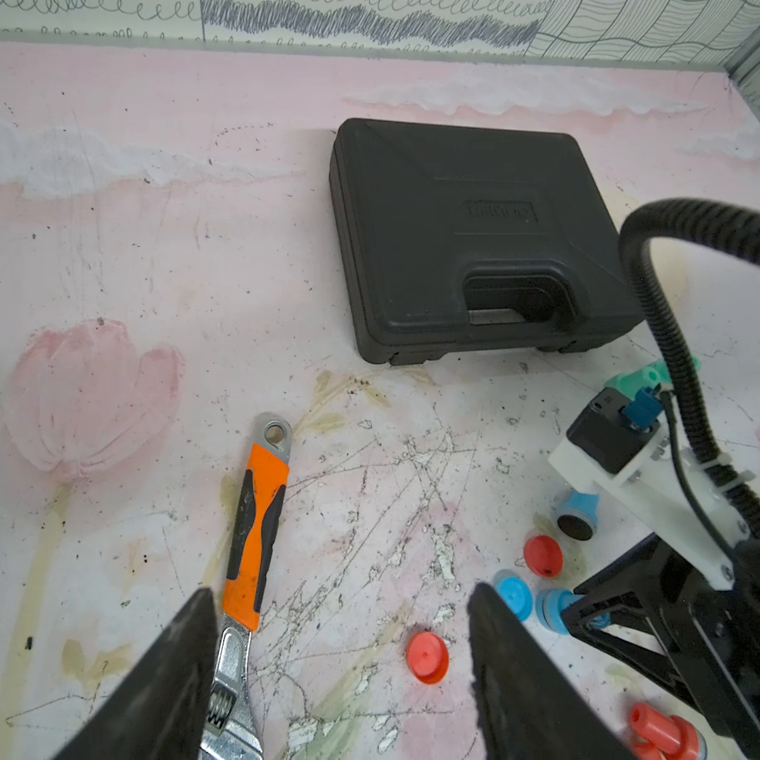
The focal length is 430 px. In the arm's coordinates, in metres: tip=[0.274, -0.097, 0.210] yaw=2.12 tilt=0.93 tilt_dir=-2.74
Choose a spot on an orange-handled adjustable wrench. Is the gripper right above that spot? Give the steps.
Orange-handled adjustable wrench: at (254, 532)
Where the gripper would land: (284, 597)
Error right in the image: about -0.021 m
Error up in the image: about 0.034 m
Image right, in the arm's axes = (cos(yaw), sin(yaw)) = (cos(2.12), sin(2.12)) = (-0.522, 0.853)
Image up, in the arm's axes = (-sin(yaw), cos(yaw)) = (-0.853, -0.522)
Move = error right * image right + error up * image up = -0.021 * (-0.522, 0.853) + 0.034 * (-0.853, -0.522) = (-0.018, -0.036) m
Goal = tip + move = (0.274, -0.097) + (-0.018, -0.036) = (0.256, -0.133) m
Length of the move = sqrt((-0.018)^2 + (-0.036)^2) = 0.040 m
Lined up (within 0.02 m)? 0.040 >= 0.02, so no
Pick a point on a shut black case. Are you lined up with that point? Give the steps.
Shut black case: at (474, 236)
Where the gripper would land: (284, 597)
Error right in the image: about 0.125 m
Error up in the image: about 0.229 m
Image right, in the arm's axes = (cos(yaw), sin(yaw)) = (cos(2.12), sin(2.12)) = (-0.522, 0.853)
Image up, in the arm's axes = (-sin(yaw), cos(yaw)) = (-0.853, -0.522)
Move = error right * image right + error up * image up = 0.125 * (-0.522, 0.853) + 0.229 * (-0.853, -0.522) = (-0.261, -0.013) m
Goal = tip + move = (0.274, -0.097) + (-0.261, -0.013) = (0.013, -0.110) m
Length of the move = sqrt((-0.261)^2 + (-0.013)^2) = 0.261 m
Lined up (within 0.02 m)? 0.261 >= 0.02, so no
